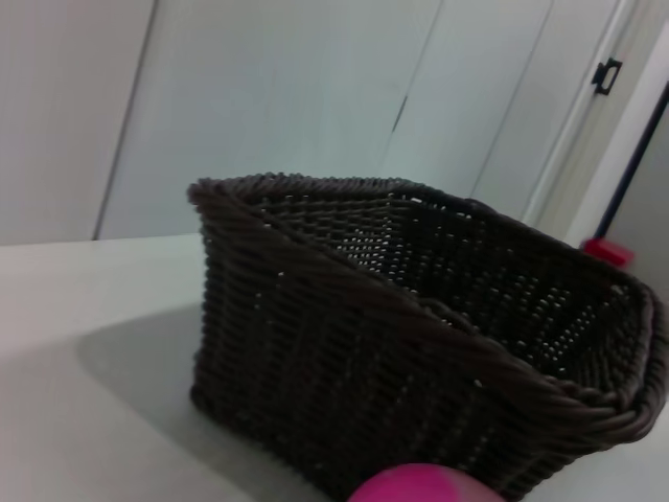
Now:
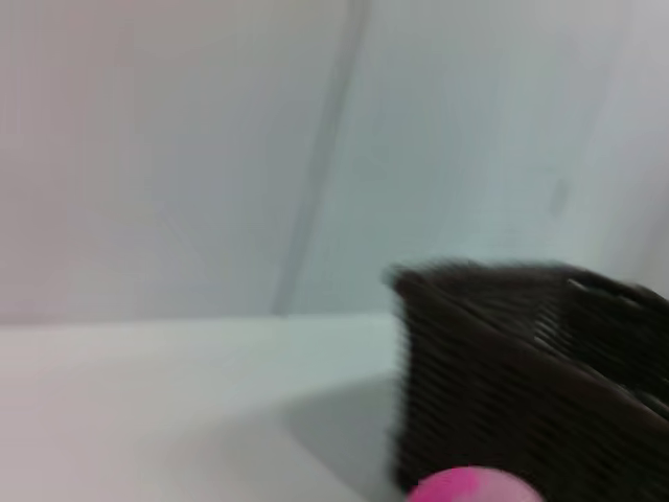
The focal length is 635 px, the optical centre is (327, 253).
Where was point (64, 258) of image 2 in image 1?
out of view
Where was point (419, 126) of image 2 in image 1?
[250, 35]
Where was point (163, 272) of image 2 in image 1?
out of view
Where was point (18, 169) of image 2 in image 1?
out of view
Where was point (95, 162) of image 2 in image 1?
out of view
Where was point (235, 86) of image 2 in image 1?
out of view
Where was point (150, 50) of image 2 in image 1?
out of view
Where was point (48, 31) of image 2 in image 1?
out of view
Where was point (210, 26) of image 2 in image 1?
out of view
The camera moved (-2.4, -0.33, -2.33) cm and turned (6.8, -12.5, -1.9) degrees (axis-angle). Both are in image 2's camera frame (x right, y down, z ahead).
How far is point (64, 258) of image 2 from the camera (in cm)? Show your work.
Match in image 1: out of view, so can't triangulate
Depth by eye ≈ 46.8 cm
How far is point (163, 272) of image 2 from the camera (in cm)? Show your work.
Match in image 1: out of view, so can't triangulate
Depth by eye ≈ 52.1 cm
